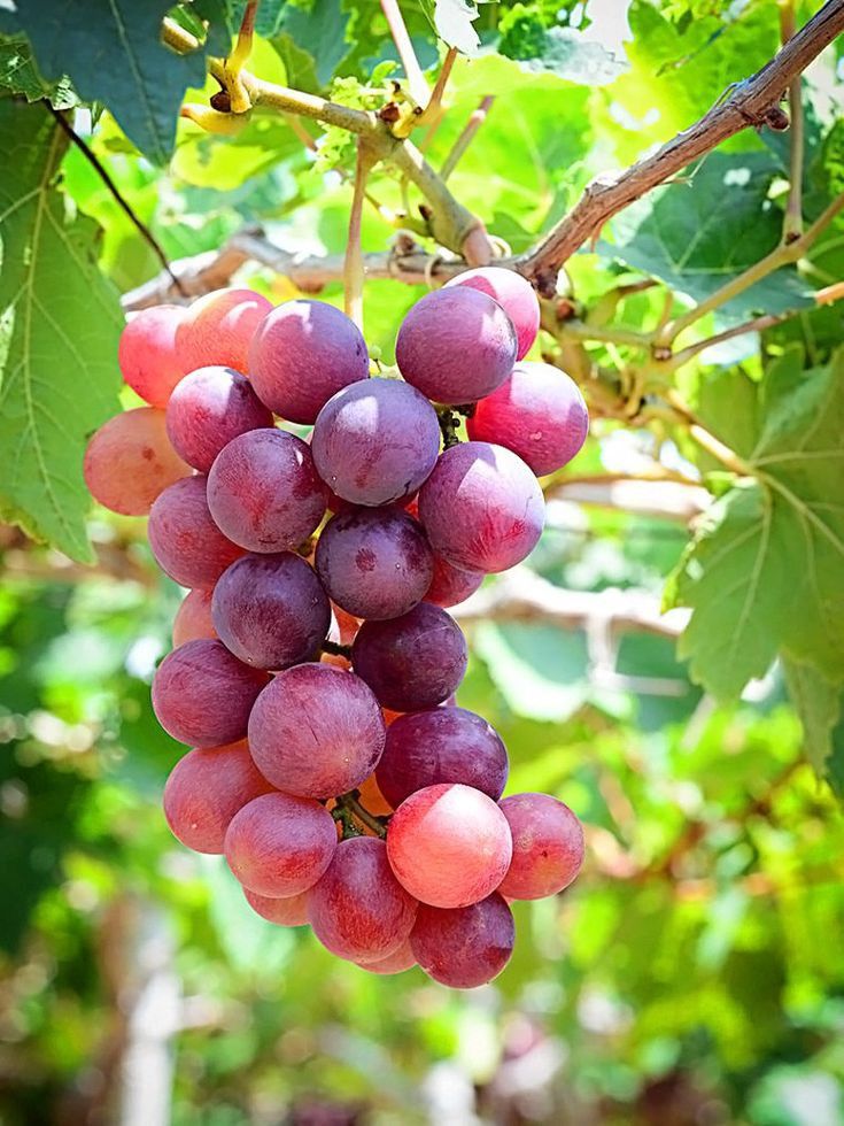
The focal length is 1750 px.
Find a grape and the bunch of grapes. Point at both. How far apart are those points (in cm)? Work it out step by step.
Grape: at (316, 731), depth: about 31.7 cm
Bunch of grapes: at (343, 607), depth: about 33.2 cm
Offset in the image plane: about 2.2 cm
Depth offset = 33.2 - 31.7 = 1.5 cm
Distance = sqrt(offset in the image plane^2 + depth offset^2) = sqrt(2.2^2 + 1.5^2) = 2.7 cm
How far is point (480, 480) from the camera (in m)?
0.32
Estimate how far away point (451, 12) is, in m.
0.37
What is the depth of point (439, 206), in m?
0.41
